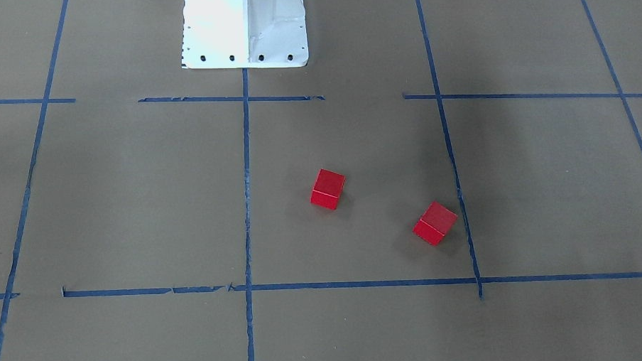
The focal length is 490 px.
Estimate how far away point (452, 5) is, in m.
1.132
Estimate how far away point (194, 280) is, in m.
0.837
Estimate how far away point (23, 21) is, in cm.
105.9
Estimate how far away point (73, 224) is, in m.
0.869
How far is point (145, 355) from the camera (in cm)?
78.3
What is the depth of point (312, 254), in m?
0.870
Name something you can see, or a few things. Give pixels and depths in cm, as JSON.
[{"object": "red block", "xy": [327, 190], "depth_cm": 86.3}]
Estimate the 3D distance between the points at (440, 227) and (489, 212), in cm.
14.3
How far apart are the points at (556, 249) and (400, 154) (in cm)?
33.0
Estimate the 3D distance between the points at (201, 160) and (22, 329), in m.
0.420
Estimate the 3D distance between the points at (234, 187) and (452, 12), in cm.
67.2
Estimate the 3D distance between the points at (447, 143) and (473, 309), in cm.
33.6
